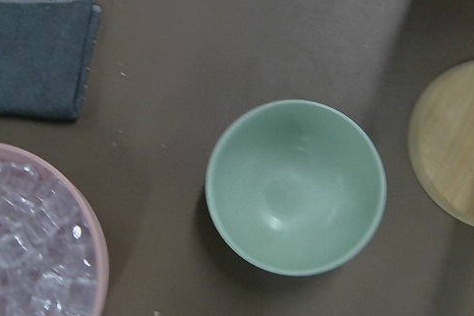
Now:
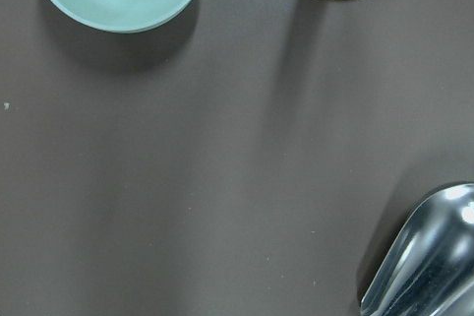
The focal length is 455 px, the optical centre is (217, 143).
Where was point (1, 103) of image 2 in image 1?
[151, 311]
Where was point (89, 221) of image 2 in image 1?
out of view
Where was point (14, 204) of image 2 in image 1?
out of view
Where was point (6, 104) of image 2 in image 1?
[156, 313]
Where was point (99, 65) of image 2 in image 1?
[250, 281]
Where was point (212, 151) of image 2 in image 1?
out of view
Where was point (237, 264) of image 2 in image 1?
out of view
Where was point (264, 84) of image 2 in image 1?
[419, 315]
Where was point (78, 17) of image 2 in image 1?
[248, 256]
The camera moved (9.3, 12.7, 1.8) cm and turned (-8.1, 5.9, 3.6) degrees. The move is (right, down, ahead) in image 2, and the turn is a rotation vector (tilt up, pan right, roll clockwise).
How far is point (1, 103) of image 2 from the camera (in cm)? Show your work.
In image 1: (151, 311)
Lens distortion: small
Corrected for the turn = (151, 311) rotated by (8.1, -5.9, -3.6) degrees = (115, 249)
Shift in y = 249 − 103 = 146 px
Pixels from centre = 249 − 143 = 106 px
Depth = (focal length × move down − pixels from centre × move ahead) ÷ shift = (455 × 12.7 − 106 × 1.8) ÷ 146 = (5778.5 − 190.8) ÷ 146 = 5587.7 ÷ 146 = 38.3 cm
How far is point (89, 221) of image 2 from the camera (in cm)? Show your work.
In image 1: out of view, so can't triangulate
Depth ≈ 38.0 cm
